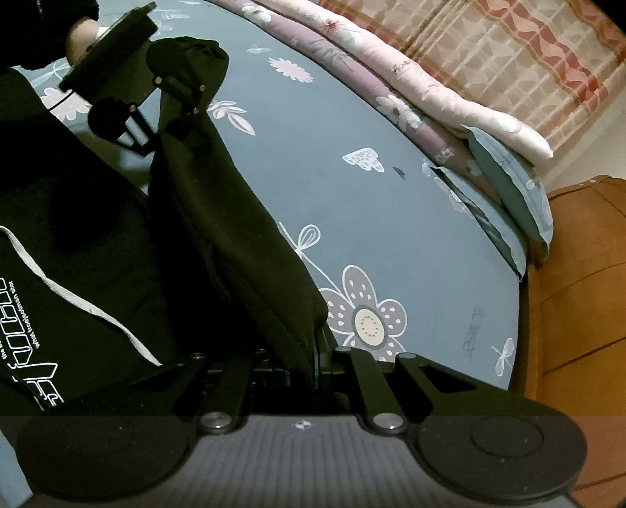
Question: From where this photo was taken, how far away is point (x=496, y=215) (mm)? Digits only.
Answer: 736

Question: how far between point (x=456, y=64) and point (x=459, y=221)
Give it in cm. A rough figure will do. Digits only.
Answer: 190

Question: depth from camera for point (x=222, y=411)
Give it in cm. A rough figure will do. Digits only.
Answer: 6

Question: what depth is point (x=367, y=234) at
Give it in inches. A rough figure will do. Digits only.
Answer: 17

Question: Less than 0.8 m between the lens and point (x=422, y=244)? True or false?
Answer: True.

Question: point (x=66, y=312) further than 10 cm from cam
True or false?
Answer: True.

